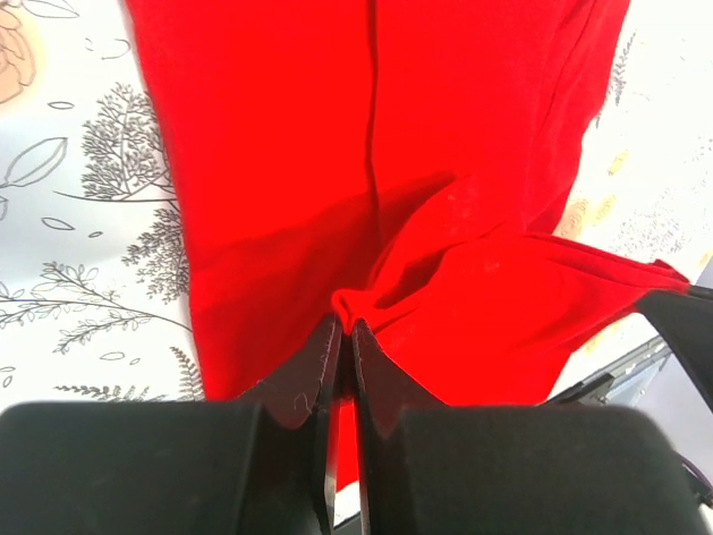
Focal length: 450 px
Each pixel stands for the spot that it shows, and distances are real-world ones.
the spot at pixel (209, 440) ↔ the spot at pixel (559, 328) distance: 24 cm
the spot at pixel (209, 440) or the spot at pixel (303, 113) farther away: The spot at pixel (303, 113)
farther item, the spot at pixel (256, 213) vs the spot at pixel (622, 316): The spot at pixel (622, 316)
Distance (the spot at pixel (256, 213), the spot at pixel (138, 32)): 7 cm
